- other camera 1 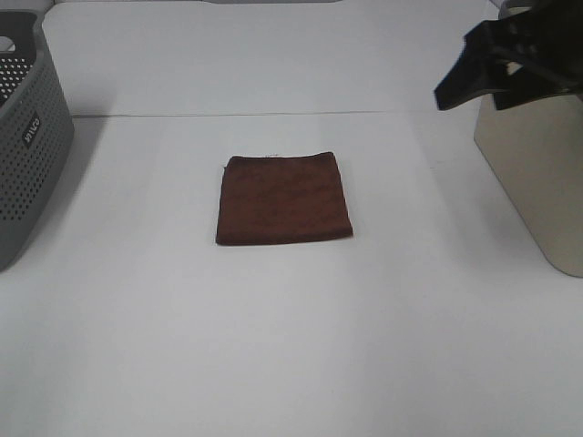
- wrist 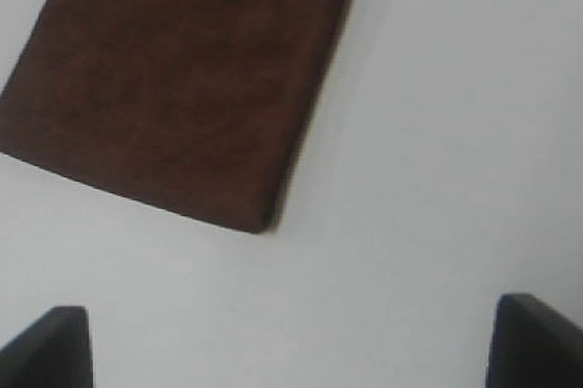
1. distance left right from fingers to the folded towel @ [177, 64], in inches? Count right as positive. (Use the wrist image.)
-1.9
